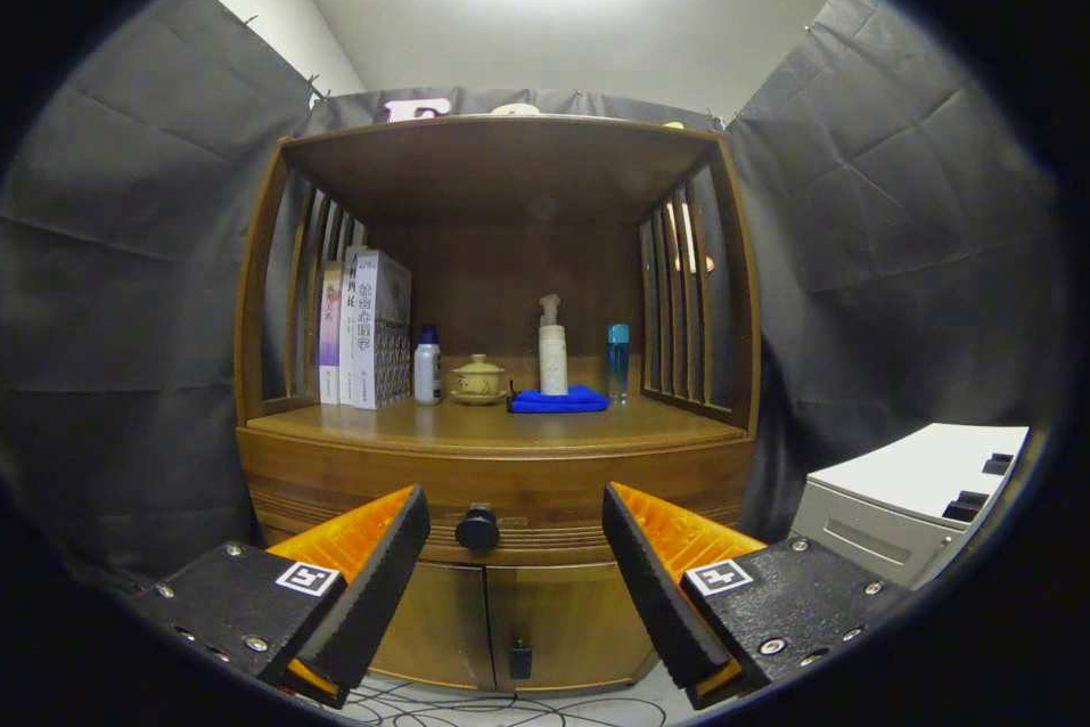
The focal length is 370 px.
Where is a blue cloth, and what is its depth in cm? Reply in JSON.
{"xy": [578, 400], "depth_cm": 50.1}
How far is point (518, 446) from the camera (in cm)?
32.8
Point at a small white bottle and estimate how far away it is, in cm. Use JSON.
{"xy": [426, 358], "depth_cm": 54.0}
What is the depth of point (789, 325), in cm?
95.9
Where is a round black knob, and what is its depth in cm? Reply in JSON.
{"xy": [476, 531], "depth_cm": 26.8}
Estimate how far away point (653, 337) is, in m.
0.634
